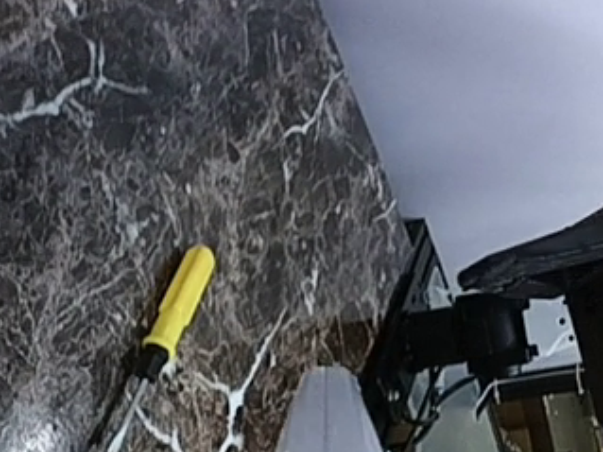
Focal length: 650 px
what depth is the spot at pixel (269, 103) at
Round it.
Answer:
0.54 m.
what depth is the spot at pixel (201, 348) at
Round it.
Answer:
0.40 m.
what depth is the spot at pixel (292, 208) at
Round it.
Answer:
0.54 m.
